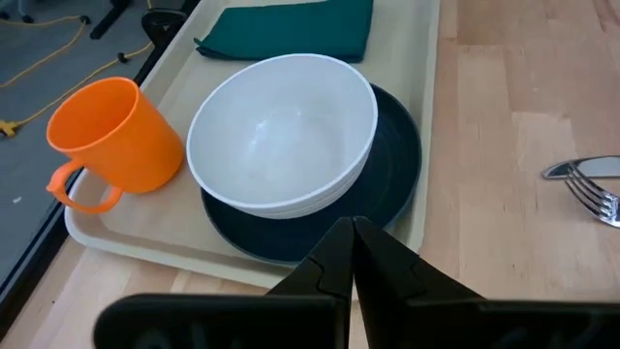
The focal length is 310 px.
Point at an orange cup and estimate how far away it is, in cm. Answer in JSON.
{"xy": [91, 115], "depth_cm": 29.9}
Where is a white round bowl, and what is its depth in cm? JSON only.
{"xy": [283, 129], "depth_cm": 29.6}
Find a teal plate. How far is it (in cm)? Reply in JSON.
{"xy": [276, 240], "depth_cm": 25.4}
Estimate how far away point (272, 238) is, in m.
0.257
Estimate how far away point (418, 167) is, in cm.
25.3
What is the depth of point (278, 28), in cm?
43.3
